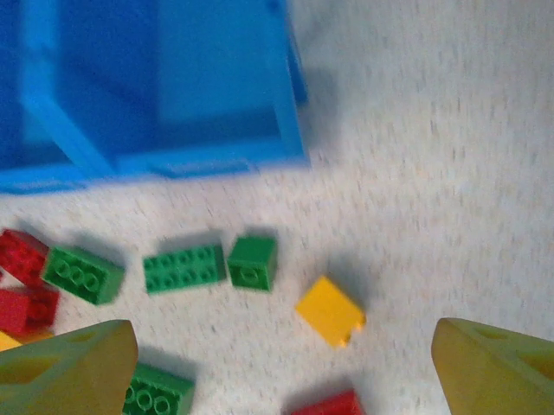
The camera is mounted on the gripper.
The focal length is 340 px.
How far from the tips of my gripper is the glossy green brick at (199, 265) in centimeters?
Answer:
18.4 cm
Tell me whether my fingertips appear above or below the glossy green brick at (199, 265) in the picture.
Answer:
below
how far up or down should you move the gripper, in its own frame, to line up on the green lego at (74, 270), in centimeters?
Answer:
down by 10.2 cm
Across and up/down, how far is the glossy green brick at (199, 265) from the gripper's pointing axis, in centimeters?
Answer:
left by 6.4 cm, then down by 8.4 cm
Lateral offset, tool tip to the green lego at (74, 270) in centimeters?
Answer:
left by 17.9 cm
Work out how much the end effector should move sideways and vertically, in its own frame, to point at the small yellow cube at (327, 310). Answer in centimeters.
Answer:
right by 3.2 cm, then down by 9.0 cm
